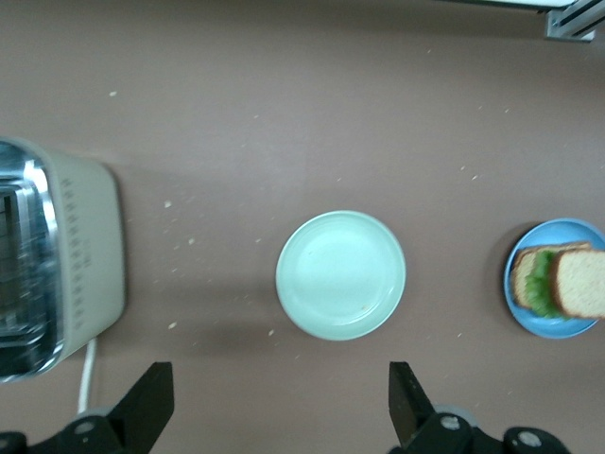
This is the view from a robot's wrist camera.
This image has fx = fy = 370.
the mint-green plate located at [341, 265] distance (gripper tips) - 41cm.
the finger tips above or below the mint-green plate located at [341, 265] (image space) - Below.
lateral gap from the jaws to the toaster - Left 24cm.
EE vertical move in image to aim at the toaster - Up.
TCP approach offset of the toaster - 21cm.
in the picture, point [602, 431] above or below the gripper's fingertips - Below.
